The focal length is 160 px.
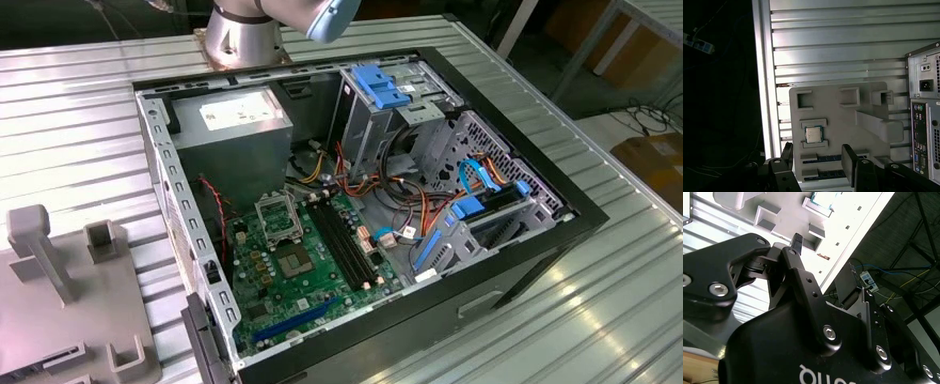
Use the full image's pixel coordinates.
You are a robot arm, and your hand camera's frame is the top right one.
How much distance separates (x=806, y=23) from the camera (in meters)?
0.347

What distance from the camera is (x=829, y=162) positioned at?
0.335m

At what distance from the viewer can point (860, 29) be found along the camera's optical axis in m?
0.351

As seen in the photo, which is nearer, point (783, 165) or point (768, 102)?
point (783, 165)

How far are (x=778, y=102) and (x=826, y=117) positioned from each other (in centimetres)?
11.0

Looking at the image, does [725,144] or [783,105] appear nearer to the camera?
[783,105]

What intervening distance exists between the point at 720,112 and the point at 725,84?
212 millimetres

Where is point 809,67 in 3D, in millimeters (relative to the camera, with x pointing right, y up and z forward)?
(-4, 69, 352)

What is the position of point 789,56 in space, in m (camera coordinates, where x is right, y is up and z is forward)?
(-0.045, 0.094, 0.349)

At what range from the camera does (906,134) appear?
1.190 ft

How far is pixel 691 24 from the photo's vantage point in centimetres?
113.6

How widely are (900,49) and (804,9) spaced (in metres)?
0.233

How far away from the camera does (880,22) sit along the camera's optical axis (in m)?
0.352

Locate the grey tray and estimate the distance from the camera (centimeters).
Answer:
(843, 120), 35.1 centimeters

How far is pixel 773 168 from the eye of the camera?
0.096 m

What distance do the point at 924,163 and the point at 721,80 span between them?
4.109 ft

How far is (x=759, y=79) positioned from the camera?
0.347 m

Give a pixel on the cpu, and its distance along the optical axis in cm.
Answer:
(813, 134), 33.7 cm

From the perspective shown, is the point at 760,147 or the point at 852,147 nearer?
the point at 852,147
